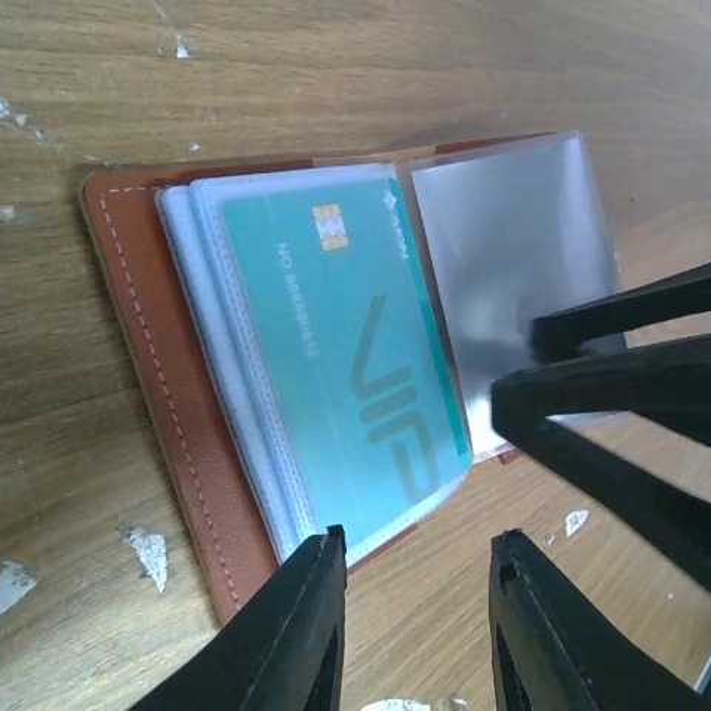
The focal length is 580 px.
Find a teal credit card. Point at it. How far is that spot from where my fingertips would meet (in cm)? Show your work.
Where the fingertips would meet: pixel (417, 570), depth ≈ 9.5 cm
Teal credit card: pixel (331, 274), depth ≈ 14.1 cm
Forward = object depth - fingertip depth = 14.1 - 9.5 = 4.6 cm
Right of the fingertips ≈ -2.1 cm
Down from the fingertips ≈ -5.5 cm
Distance = √(forward² + right² + down²) = √(4.6² + (-2.1)² + (-5.5)²) = 7.5 cm
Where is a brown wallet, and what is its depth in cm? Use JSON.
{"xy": [222, 514], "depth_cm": 13.0}
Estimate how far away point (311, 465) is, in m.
0.135
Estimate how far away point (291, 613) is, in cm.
6.8
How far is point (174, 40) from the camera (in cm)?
12.9
